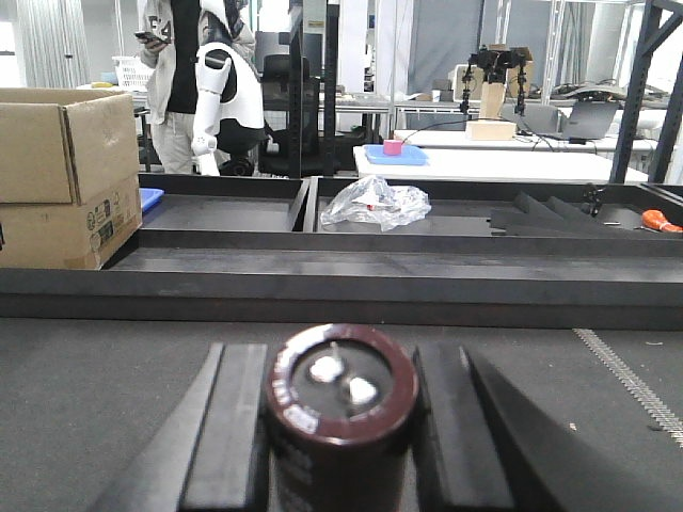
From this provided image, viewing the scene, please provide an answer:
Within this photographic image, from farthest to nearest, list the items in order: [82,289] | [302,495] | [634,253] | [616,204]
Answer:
[616,204], [634,253], [82,289], [302,495]

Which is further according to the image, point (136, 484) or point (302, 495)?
point (302, 495)

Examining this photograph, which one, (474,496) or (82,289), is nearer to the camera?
(474,496)

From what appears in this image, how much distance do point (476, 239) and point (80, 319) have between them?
2.238 ft

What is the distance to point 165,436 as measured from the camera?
8.5 cm

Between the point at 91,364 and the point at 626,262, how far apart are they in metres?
0.912

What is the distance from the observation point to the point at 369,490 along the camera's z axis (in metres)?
0.092

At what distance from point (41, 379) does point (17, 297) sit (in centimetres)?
17.2

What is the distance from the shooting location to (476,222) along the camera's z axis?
4.854 feet

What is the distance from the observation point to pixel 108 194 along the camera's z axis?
83.2cm

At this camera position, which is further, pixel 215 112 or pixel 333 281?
pixel 215 112

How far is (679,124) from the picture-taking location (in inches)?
67.60

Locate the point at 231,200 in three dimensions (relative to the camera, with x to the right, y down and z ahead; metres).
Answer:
(-0.338, -0.123, 1.649)

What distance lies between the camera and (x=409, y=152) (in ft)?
7.175

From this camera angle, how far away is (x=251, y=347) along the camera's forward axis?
0.344 feet

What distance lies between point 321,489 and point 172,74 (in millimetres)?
2598

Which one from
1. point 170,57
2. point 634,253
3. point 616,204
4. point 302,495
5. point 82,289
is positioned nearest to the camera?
point 302,495

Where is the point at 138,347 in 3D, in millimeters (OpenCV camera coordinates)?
(-260, 139, 689)

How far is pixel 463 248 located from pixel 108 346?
0.634 meters

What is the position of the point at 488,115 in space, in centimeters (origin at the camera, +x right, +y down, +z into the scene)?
(78.4, -65.5, 280.6)

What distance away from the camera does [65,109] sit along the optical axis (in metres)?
0.689

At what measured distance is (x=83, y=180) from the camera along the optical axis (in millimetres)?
743

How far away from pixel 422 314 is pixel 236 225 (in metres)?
0.781
